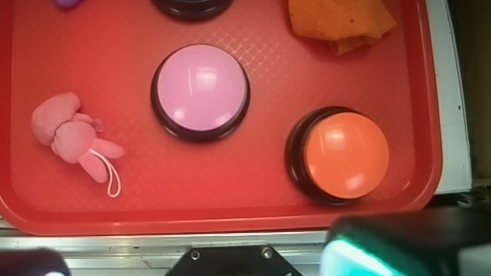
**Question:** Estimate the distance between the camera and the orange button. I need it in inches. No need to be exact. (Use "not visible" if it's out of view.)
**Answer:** 11

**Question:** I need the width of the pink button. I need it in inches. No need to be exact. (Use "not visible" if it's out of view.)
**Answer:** 3

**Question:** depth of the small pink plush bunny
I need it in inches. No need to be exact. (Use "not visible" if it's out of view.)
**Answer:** 10

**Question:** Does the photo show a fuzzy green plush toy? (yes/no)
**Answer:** No

